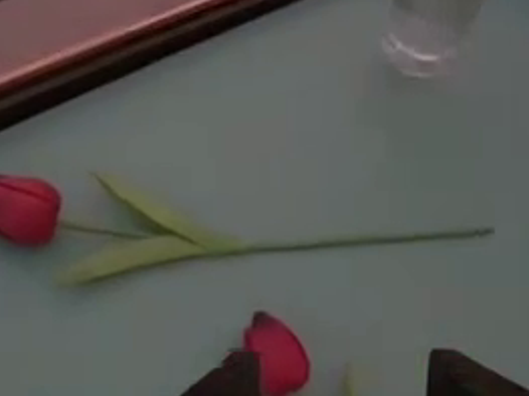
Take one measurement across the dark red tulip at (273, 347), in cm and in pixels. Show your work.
Real size: about 5.0 cm
Edges: (256, 313), (295, 390)
Apparent size = sqrt((295 - 256)^2 + (390 - 313)^2) = 86 px
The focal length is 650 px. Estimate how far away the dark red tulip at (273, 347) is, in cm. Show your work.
Depth = focal length * real size / apparent size = 650 * 5.0 / 86 = 37.8 cm
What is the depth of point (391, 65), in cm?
52.6
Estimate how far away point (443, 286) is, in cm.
43.1
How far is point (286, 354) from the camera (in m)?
0.358
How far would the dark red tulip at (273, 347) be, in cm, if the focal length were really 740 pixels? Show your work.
Depth = focal length * real size / apparent size = 740 * 5.0 / 86 = 43.0 cm
